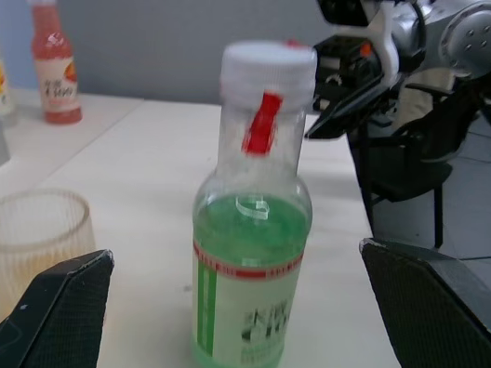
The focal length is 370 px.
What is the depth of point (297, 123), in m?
0.16
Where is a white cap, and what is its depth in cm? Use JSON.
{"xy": [258, 67], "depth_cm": 14.1}
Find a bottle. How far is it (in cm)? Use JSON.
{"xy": [252, 208], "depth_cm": 17.0}
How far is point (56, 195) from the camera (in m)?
0.25
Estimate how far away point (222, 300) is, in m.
0.19
